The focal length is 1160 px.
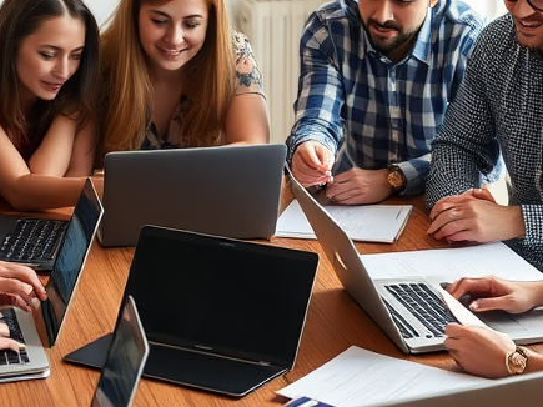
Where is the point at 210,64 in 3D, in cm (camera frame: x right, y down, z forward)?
(-14, -31, 260)

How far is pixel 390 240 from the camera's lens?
86.2 inches

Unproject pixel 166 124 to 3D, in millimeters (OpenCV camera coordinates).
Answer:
(-242, -183, 2652)

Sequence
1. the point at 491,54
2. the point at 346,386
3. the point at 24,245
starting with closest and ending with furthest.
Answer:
the point at 346,386 < the point at 24,245 < the point at 491,54

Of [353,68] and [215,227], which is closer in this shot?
[215,227]

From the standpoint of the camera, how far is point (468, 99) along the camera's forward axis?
2.56 metres

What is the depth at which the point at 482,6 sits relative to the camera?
384cm

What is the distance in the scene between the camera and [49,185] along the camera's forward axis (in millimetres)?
2329

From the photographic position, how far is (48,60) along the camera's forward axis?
2462mm

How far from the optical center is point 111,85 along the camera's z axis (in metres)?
2.58

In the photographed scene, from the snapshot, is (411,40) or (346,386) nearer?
(346,386)

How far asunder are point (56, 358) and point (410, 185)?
108cm

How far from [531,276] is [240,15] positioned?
240cm

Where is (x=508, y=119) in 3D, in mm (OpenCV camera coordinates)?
(497, -178, 2453)

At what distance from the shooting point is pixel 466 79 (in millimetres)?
2568

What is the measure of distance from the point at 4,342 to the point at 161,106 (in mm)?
1108

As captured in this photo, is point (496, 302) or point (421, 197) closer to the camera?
point (496, 302)

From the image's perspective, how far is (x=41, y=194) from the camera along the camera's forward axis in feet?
7.66

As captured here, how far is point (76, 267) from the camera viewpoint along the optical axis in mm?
1723

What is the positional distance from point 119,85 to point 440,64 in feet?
2.51

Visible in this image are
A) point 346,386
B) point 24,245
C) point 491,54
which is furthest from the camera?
point 491,54

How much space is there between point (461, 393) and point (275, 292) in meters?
0.52

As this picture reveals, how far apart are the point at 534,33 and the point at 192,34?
0.74 meters
